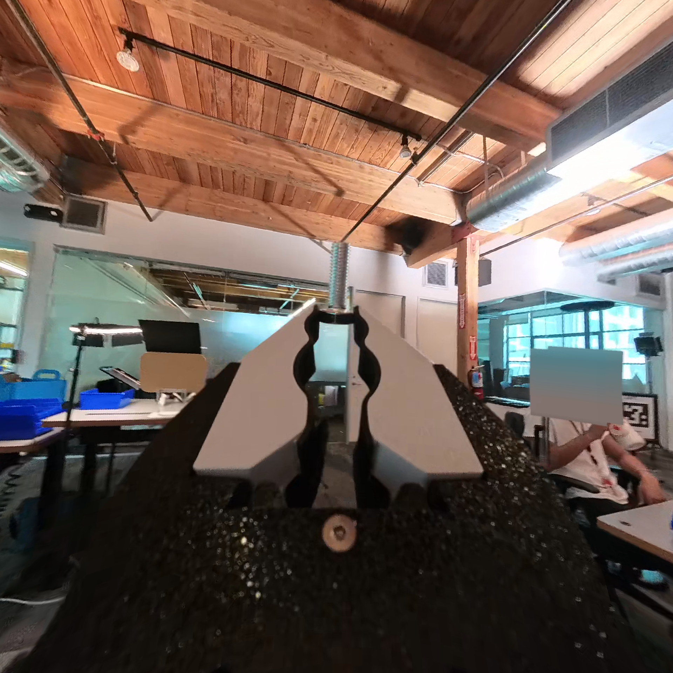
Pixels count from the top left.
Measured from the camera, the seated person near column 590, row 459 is 1.6 m away.
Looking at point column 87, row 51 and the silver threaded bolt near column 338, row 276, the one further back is point column 87, row 51.
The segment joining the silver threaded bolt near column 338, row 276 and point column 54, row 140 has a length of 4.6 m.
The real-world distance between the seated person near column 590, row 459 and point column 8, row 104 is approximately 4.7 m.
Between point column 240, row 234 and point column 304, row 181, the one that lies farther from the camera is point column 240, row 234.
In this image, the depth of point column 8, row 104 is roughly 2.2 m.
